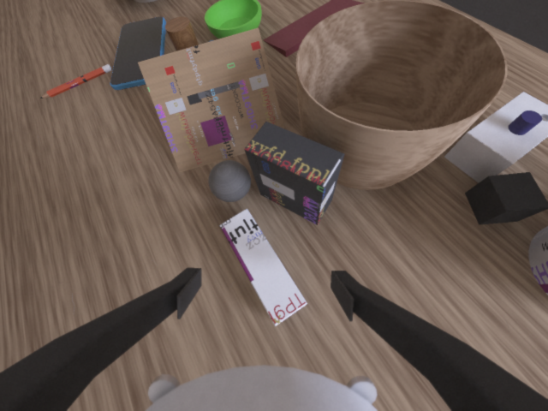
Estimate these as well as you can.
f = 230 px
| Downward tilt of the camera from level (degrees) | 65 |
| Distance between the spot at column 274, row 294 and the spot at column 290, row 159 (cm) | 10 |
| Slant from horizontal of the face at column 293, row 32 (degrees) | 9 |
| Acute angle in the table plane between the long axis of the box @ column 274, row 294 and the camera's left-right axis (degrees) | 58 |
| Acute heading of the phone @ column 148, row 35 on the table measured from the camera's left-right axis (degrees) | 81 |
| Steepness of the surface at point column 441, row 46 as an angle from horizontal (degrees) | 88 |
